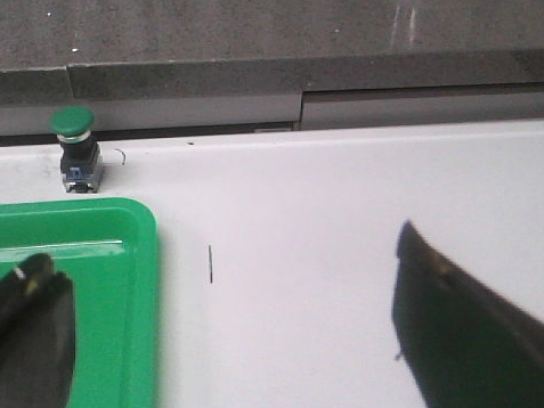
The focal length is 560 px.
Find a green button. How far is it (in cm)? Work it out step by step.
Location: (73, 121)
Endpoints: (50, 125), (93, 117)
Apparent span = √((93 − 50)² + (125 − 117)²) = 44 px
Physical span ≈ 3.7 cm
Distance from the camera = focal length × physical span ÷ apparent span = 560 × 3.7 ÷ 44 = 47.1 cm
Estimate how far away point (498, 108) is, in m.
0.60
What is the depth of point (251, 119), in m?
0.59
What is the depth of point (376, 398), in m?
0.37
